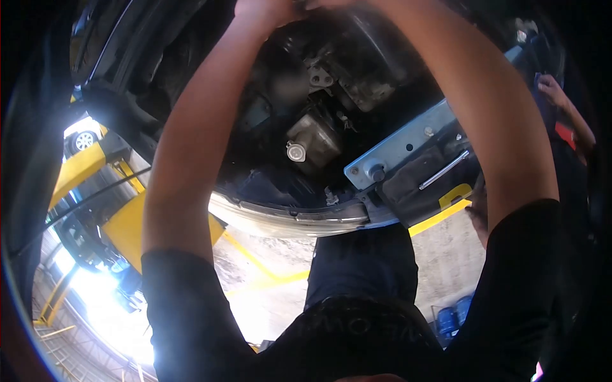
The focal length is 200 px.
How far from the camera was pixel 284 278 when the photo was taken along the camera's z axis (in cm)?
211.1

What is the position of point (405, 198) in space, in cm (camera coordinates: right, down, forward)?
(24.2, 1.0, 41.3)

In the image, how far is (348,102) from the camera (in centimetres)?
48.6

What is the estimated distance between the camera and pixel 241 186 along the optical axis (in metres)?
0.43

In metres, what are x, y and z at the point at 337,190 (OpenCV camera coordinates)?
(0.099, -0.011, 0.543)

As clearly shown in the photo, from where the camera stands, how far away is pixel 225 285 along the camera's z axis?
2.57 metres

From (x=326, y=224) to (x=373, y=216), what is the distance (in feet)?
0.39

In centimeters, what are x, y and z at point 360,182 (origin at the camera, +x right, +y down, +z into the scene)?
(13.0, -2.7, 42.5)

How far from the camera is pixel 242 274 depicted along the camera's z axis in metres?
2.26

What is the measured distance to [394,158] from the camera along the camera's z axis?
37.3cm

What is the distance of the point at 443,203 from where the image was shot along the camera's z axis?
0.38 metres

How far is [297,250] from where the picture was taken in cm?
179.5

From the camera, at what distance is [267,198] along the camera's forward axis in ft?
1.42
